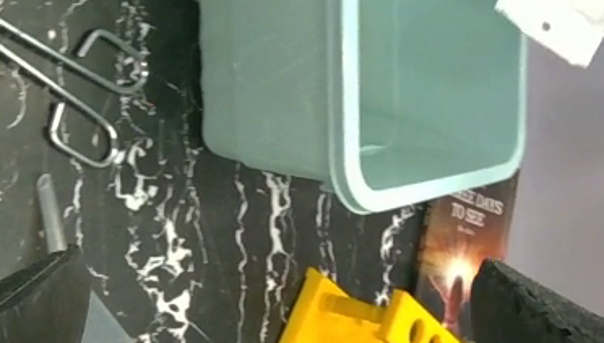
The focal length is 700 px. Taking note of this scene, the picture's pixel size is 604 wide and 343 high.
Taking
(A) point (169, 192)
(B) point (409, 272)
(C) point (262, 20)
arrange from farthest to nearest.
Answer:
(B) point (409, 272), (A) point (169, 192), (C) point (262, 20)

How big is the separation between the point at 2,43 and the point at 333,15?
17.6 centimetres

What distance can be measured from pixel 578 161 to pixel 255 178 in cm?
45.6

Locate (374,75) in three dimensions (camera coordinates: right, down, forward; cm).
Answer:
(5.9, -7.8, 57.7)

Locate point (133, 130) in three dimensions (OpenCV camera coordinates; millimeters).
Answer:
(-105, -25, 436)

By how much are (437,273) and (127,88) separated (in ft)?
1.336

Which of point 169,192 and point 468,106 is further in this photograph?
point 468,106

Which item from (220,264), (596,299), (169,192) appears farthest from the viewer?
(596,299)

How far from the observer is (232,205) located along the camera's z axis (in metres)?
0.504

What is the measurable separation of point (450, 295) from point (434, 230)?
80mm

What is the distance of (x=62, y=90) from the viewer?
0.392m

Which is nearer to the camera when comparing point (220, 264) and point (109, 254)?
point (109, 254)

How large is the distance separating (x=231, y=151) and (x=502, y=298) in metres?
0.337

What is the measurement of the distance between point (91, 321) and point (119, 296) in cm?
2.3

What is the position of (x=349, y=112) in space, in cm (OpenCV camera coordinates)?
(2.4, -3.0, 36.3)

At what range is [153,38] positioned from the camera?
44.2cm

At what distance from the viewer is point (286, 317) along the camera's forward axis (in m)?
0.557

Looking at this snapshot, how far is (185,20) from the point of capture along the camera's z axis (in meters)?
0.461

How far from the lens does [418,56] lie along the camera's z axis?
556 millimetres

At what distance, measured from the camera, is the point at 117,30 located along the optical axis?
422 millimetres

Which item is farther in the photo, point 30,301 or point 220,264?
point 220,264

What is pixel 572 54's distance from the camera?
0.371m

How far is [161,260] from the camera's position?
460 mm
